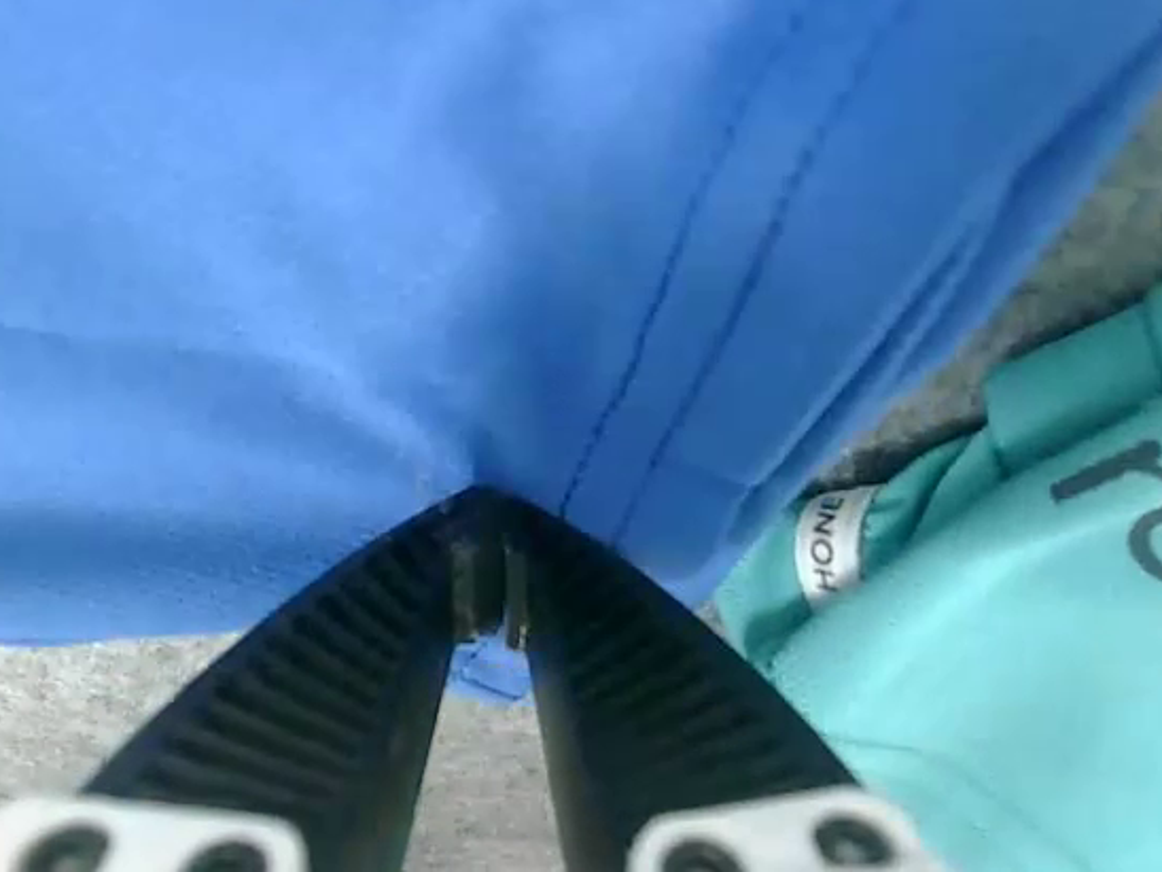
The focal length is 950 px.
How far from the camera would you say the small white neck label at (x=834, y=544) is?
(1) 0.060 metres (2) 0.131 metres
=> (2)
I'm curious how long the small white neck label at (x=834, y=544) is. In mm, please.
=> 15 millimetres
